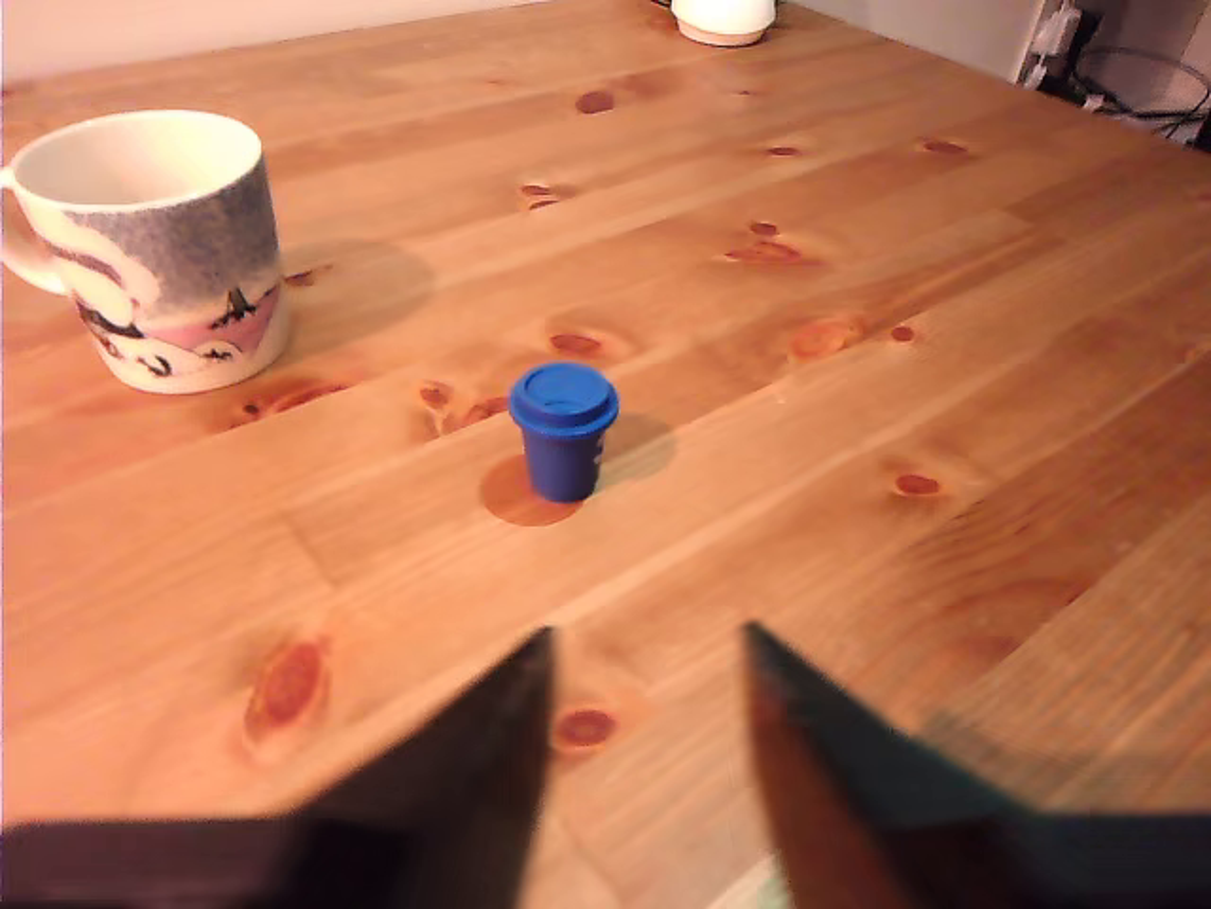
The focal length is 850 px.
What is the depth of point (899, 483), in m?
0.319
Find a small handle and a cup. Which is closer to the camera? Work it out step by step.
Small handle: at (27, 260), depth ≈ 33.3 cm
Cup: at (140, 254), depth ≈ 28.8 cm
Depths: 28.8 < 33.3
Closer to the camera: cup
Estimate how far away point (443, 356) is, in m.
0.362
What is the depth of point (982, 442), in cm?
33.9
